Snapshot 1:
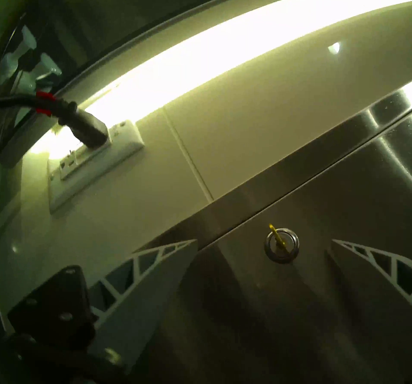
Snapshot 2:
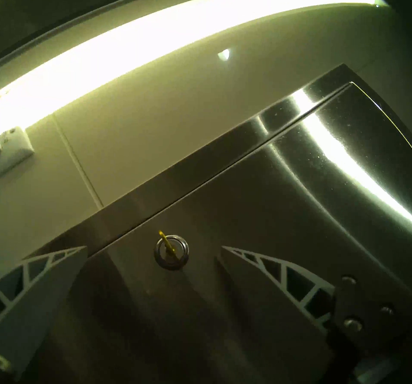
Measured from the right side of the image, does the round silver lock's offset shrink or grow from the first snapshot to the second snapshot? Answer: grow
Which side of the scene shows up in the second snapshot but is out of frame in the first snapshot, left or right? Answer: right
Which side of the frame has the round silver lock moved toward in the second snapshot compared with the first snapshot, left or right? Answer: left
